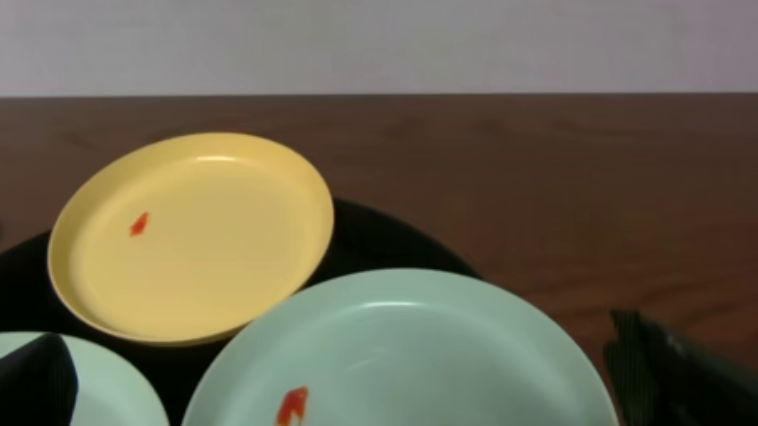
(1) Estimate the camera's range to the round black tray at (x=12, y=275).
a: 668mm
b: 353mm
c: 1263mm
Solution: b
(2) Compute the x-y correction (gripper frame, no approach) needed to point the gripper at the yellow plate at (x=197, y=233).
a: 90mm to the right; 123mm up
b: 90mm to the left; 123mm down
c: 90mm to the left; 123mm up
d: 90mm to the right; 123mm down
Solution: b
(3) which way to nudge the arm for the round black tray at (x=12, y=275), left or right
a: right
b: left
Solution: b
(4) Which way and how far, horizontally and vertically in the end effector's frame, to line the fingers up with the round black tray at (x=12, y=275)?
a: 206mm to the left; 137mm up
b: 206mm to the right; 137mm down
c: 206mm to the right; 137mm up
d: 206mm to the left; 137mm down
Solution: d
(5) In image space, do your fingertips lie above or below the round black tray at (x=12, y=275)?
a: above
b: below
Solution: b
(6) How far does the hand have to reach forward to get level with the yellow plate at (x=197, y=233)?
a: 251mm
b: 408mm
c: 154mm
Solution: a
